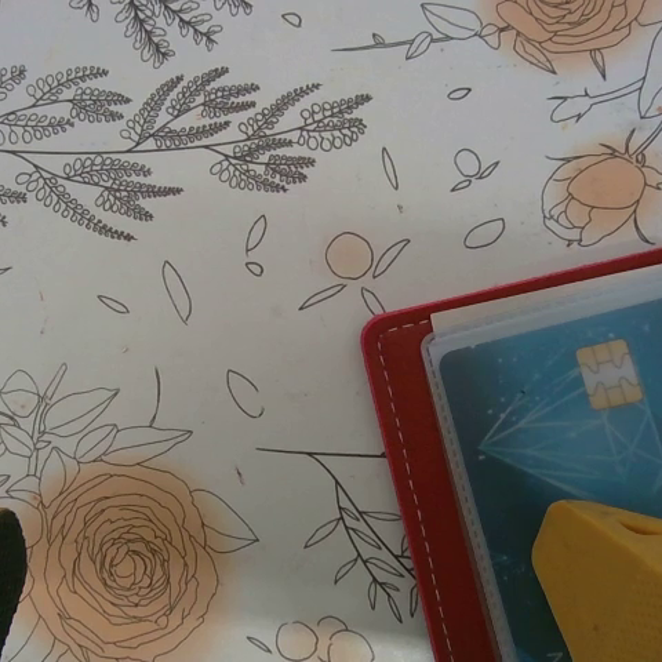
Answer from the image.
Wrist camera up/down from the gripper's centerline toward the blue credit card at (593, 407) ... Up.
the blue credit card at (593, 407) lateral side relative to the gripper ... Right.
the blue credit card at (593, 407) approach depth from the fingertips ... 1.3 centimeters.
